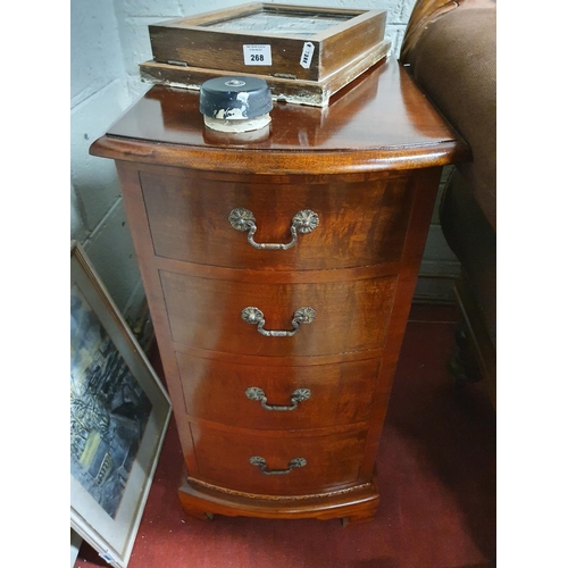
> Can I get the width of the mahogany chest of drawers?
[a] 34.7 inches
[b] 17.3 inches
b
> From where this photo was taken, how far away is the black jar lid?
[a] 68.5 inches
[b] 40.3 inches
b
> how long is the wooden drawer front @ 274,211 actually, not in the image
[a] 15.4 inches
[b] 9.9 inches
a
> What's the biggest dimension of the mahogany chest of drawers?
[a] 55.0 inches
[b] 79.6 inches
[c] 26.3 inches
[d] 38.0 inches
c
